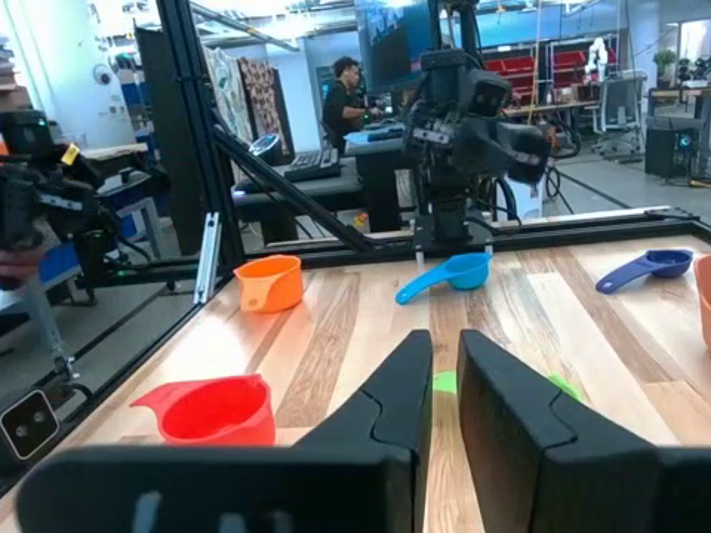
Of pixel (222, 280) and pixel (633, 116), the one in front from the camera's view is pixel (222, 280).
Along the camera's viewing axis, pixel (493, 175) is 53.6 cm out.
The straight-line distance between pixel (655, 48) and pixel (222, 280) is 520.8 cm.
